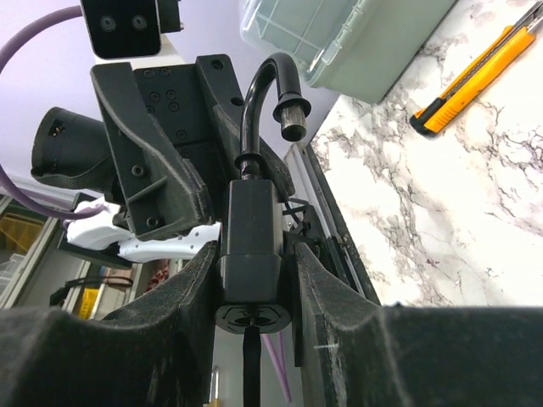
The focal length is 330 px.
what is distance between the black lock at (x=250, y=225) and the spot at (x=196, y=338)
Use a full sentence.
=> A straight line from the black lock at (x=250, y=225) to the spot at (x=196, y=338) would be 0.041 m long.
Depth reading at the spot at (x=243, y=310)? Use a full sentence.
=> The camera sees the spot at (x=243, y=310) at a depth of 0.108 m.
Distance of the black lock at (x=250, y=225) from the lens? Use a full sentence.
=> In camera coordinates, the black lock at (x=250, y=225) has a depth of 0.115 m.
